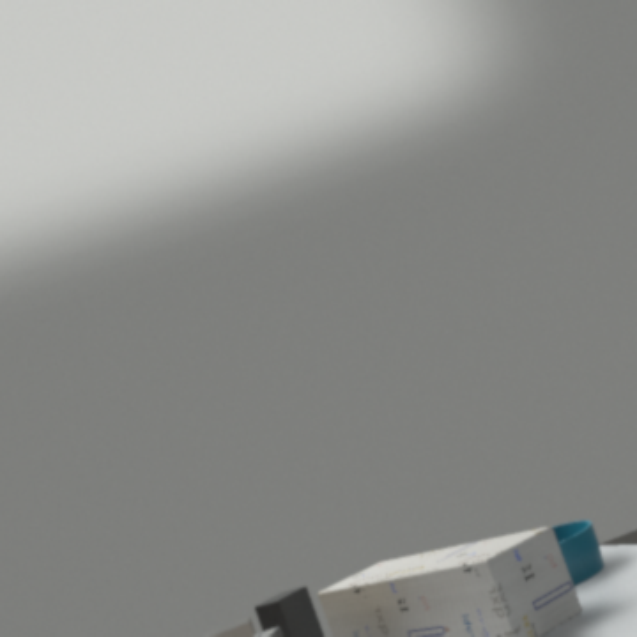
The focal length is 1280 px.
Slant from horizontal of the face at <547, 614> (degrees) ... 90
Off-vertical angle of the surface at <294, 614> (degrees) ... 1
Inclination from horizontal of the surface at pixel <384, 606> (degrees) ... 90
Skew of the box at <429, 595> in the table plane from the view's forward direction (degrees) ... 38
